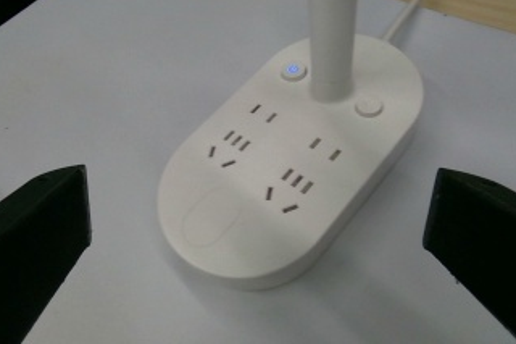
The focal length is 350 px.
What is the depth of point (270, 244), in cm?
16.9
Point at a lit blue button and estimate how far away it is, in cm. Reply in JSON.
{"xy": [294, 70], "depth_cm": 22.0}
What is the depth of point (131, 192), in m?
0.244
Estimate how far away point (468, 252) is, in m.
0.079
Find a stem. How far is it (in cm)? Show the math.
Position in the image: (331, 29)
Endpoints: (310, 29), (353, 29)
Apparent span = 353 − 310 = 43 px
Real span ≈ 2.0 cm
Depth = focal length × real span ÷ apparent span = 350 × 2.0 ÷ 43 = 16.3 cm
